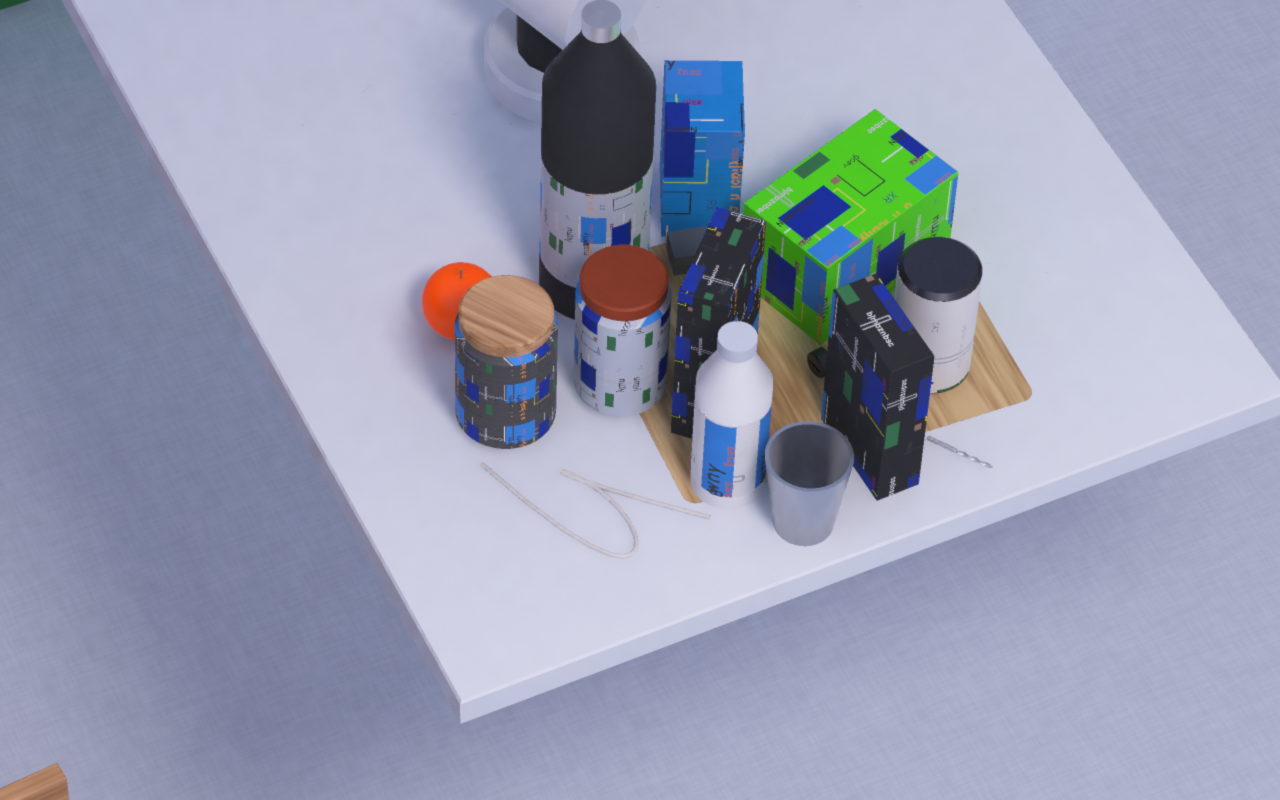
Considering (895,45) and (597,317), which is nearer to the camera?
(597,317)

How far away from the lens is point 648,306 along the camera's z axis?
3.495 metres

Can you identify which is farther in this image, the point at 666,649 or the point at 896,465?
the point at 666,649

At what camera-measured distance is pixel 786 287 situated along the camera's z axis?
3.634 metres

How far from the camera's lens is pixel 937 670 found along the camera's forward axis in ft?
14.178

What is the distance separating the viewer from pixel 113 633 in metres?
4.322

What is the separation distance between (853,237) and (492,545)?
0.379 meters

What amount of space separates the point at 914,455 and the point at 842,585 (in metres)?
0.868

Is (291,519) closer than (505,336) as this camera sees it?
No

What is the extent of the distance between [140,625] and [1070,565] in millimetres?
896

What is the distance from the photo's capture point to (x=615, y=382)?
11.657 ft

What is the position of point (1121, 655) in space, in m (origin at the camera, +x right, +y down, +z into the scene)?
(0.459, 0.243, 4.339)

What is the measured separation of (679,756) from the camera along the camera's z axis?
4.252 metres

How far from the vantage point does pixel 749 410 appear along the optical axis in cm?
344.6

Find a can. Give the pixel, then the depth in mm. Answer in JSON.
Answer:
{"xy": [942, 303], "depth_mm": 3525}

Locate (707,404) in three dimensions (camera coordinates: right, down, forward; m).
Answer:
(0.051, 0.003, 3.450)

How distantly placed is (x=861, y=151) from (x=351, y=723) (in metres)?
0.912

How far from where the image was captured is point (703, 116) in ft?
11.884
